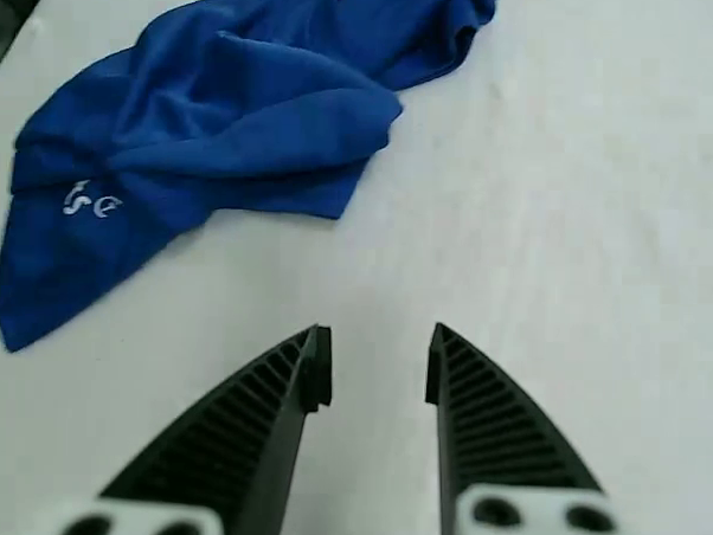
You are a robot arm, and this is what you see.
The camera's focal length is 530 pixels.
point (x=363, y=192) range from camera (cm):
24.1
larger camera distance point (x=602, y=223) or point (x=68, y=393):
point (x=68, y=393)
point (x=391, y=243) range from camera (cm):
22.4
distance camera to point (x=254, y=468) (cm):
8.7
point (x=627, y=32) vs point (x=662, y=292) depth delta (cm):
4.9
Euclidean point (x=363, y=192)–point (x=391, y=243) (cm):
3.1
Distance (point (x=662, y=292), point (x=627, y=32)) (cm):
11.9
